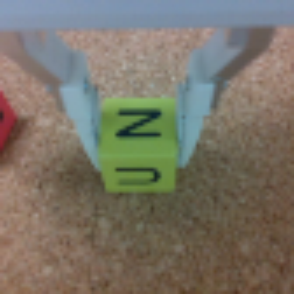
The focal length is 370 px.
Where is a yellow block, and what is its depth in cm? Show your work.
Pixel: (138, 148)
Opposite edges: (138, 99), (138, 190)
Size in the image = 190 - 99 = 91 px
True size ≈ 4.5 cm
Depth = focal length * true size / size in the image = 370 * 4.5 / 91 = 18.3 cm
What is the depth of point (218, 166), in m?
0.19
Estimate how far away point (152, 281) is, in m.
0.16
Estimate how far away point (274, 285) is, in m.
0.16
